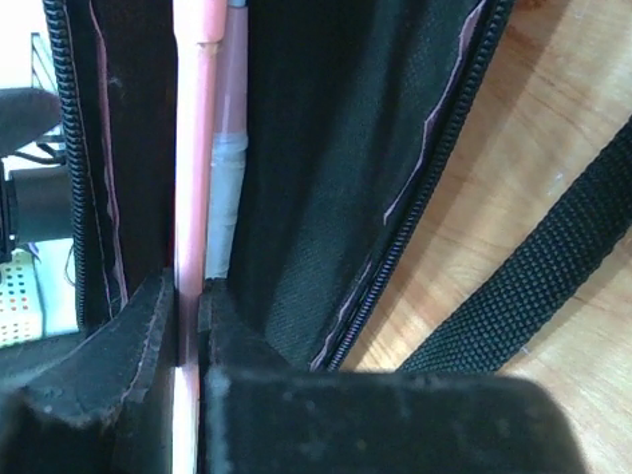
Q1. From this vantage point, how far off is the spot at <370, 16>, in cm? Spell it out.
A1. Fifteen centimetres

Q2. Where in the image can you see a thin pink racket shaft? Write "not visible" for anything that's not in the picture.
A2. <194, 164>

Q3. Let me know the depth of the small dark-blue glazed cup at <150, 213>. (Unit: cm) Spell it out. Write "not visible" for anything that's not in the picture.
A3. not visible

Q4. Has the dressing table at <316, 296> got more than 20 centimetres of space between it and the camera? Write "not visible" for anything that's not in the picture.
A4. not visible

